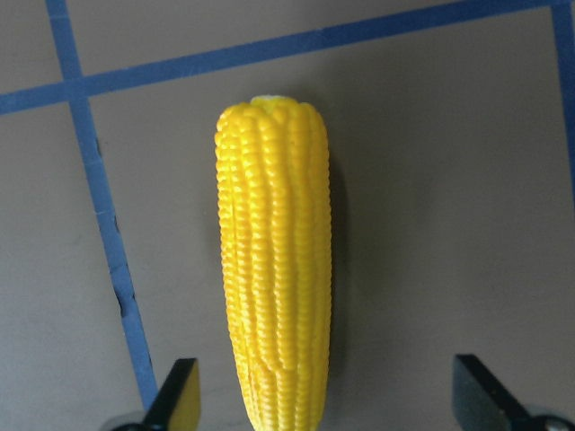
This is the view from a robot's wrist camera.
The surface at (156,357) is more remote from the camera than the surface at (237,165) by 50mm.
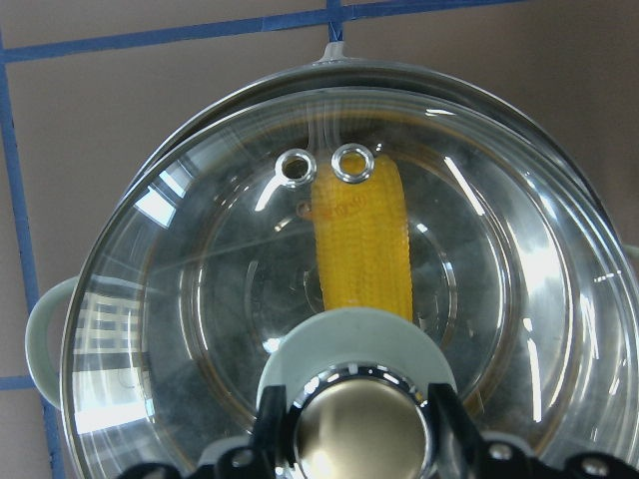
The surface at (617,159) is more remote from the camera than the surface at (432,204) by 92mm.
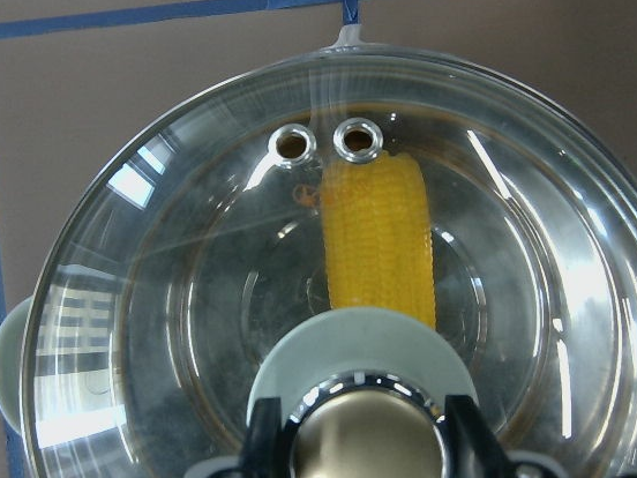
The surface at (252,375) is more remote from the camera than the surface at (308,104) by 38mm.
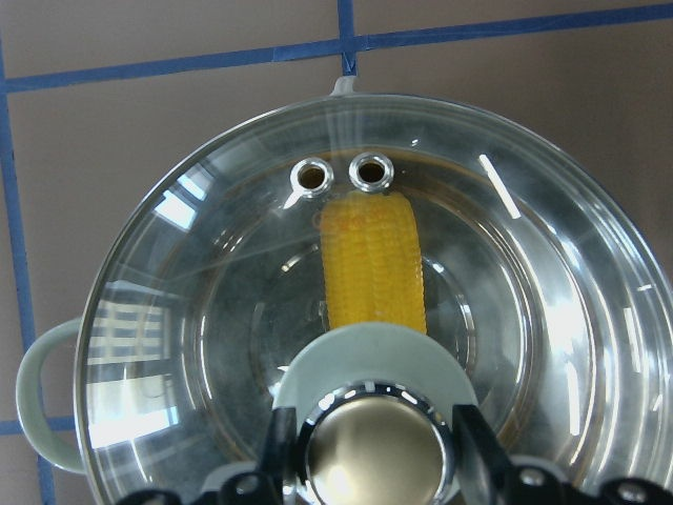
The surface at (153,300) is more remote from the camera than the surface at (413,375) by 57mm.
